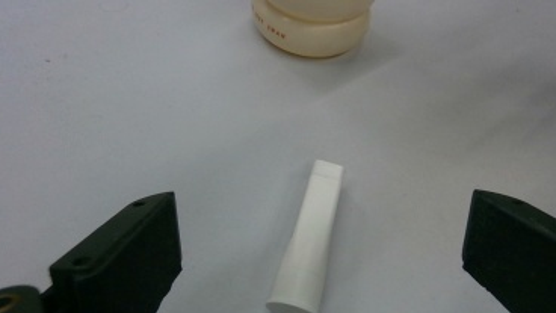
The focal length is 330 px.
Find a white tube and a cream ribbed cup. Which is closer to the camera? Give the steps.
White tube: at (308, 242), depth ≈ 17.5 cm
Cream ribbed cup: at (313, 29), depth ≈ 25.5 cm
Depths: 17.5 < 25.5
Answer: white tube
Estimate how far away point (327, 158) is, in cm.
23.1
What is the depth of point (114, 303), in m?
0.07
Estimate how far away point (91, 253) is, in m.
0.06
